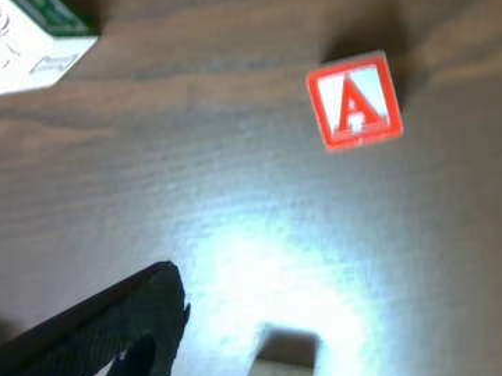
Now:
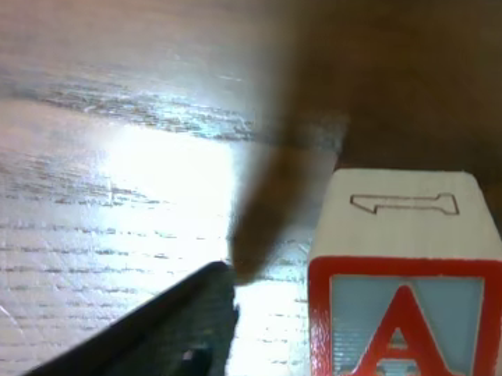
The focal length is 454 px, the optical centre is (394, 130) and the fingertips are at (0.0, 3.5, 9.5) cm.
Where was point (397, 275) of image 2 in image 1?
[341, 72]
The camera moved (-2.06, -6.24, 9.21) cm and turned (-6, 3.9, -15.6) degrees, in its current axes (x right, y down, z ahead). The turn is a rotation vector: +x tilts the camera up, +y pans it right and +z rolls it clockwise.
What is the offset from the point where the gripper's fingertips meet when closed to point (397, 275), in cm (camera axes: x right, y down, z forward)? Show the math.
Match in image 1: (341, 72)
Lens distortion: small
Without the rotation = (341, 72) rotated by (6, -3.9, 15.6) degrees = (333, 6)
Parallax in y = 6 − 275 = -269 px
Pixels from centre = 6 − 130 = -124 px
Depth = (focal length × move down − pixels from centre × move ahead) / parallax = (454 × (-6.24) − (-124) × 9.21) / (-269) = (-2832.96 − (-1142.04)) / (-269) = -1690.92 / (-269) = 6.3 cm
Right of the camera = (x − centre x) × depth / focal length = (397 − 394) × 6.3 / 454 = 0.0 cm
Down from the camera = (y − centre y) × depth / focal length = (275 − 130) × 6.3 / 454 = 2.0 cm
Offset = (right, down, depth) − fingertips = (0.0, 2.0, 6.3) − (0.0, 3.5, 9.5) = (0.0, -1.5, -3.2) cm
Would closing now pinch that exact spot? no
